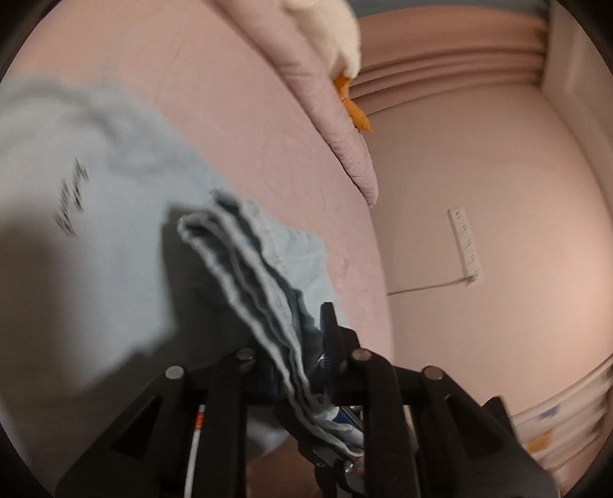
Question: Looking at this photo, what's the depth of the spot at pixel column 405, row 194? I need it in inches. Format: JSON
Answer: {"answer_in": 46.5}

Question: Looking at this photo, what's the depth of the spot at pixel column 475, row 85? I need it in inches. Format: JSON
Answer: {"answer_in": 40.4}

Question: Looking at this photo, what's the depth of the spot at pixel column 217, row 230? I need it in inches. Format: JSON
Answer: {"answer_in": 3.9}

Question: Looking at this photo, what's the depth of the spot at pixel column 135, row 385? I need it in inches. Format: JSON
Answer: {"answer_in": 3.1}

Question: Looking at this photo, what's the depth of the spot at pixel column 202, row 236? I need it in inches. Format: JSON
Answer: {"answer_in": 4.1}

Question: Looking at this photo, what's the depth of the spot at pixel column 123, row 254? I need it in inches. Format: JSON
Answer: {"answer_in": 3.7}

